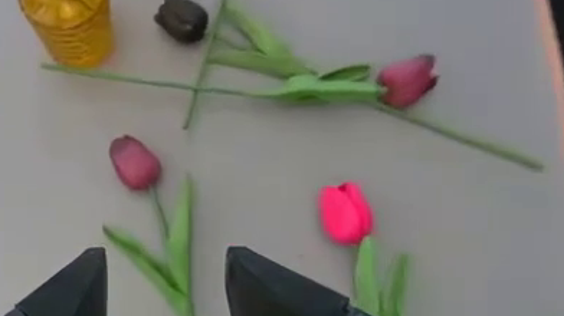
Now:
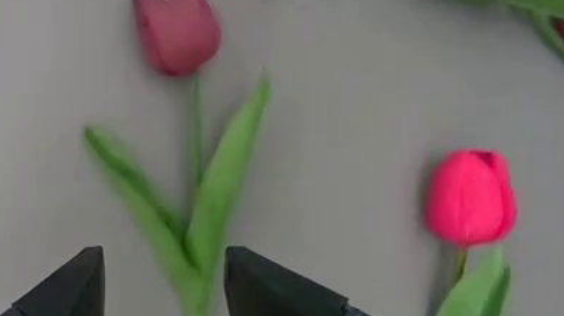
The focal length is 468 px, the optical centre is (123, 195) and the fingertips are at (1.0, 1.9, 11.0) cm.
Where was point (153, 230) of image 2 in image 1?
[149, 274]
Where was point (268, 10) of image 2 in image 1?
[189, 146]
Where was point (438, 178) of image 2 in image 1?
[319, 207]
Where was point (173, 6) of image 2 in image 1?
[128, 155]
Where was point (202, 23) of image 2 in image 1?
[146, 159]
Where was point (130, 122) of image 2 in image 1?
[125, 219]
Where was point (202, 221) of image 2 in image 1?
[174, 260]
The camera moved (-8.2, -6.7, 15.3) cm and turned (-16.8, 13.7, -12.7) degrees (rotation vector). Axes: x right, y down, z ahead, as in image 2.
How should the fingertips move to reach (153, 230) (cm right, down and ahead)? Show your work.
Match in image 1: (149, 274)
Lens distortion: small
Without the rotation = (149, 274) rotated by (16.8, -13.7, 12.7) degrees = (33, 128)
Parallax in x = 33 − 153 = -120 px
Pixels from centre = 33 − 123 = -90 px
Depth = (focal length × move right − pixels from centre × move ahead) ÷ parallax = (468 × (-8.2) − (-90) × 15.3) ÷ (-120) = (-3837.6 − (-1377)) ÷ (-120) = -2460.6 ÷ (-120) = 20.5 cm
Right of the camera = (x − centre x) × depth ÷ focal length = (153 − 123) × 20.5 ÷ 468 = 1.3 cm
Down from the camera = (y − centre y) × depth ÷ focal length = (230 − 195) × 20.5 ÷ 468 = 1.5 cm
Offset = (right, down, depth) − fingertips = (1.3, 1.5, 20.5) − (1.0, 1.9, 11.0) = (0.3, -0.4, 9.5) cm
Between the fingers? no
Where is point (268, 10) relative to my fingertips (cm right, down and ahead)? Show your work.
Match in image 1: (189, 146)
Lens distortion: small
Without the rotation = (189, 146) rotated by (16.8, -13.7, 12.7) degrees = (103, 5)
Parallax in x = 103 − 268 = -165 px
Pixels from centre = 103 − 123 = -20 px
Depth = (focal length × move right − pixels from centre × move ahead) ÷ parallax = (468 × (-8.2) − (-20) × 15.3) ÷ (-165) = (-3837.6 − (-306)) ÷ (-165) = -3531.6 ÷ (-165) = 21.4 cm
Right of the camera = (x − centre x) × depth ÷ focal length = (268 − 123) × 21.4 ÷ 468 = 6.6 cm
Down from the camera = (y − centre y) × depth ÷ focal length = (10 − 195) × 21.4 ÷ 468 = -8.5 cm
Offset = (right, down, depth) − fingertips = (6.6, -8.5, 21.4) − (1.0, 1.9, 11.0) = (5.6, -10.4, 10.4) cm
Between the fingers? no
